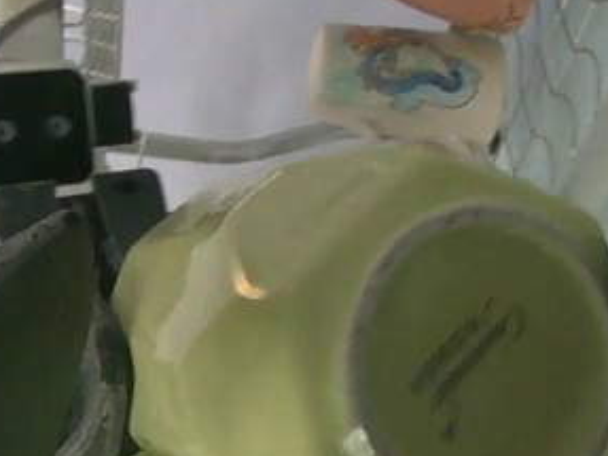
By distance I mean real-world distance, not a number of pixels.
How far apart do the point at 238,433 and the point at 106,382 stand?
69 mm

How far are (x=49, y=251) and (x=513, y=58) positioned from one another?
58.4 cm

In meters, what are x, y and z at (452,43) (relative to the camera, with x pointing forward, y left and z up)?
(0.680, -0.113, 0.140)

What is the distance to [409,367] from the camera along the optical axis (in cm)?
12.1

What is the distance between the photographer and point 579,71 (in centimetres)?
54.7

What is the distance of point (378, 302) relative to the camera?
0.121 meters

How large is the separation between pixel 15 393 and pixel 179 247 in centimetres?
6.0

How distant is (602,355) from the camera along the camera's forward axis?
126 millimetres

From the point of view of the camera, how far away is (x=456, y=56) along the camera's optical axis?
67.3cm

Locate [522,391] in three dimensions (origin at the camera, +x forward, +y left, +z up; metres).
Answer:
(0.123, -0.029, -0.022)

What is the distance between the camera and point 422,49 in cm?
67.2

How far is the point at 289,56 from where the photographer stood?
3.008ft

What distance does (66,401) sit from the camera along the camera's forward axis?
14.0 centimetres

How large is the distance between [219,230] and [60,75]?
0.179m

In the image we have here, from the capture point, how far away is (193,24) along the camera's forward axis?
0.902 meters

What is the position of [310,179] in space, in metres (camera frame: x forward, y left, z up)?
(0.147, -0.001, 0.008)
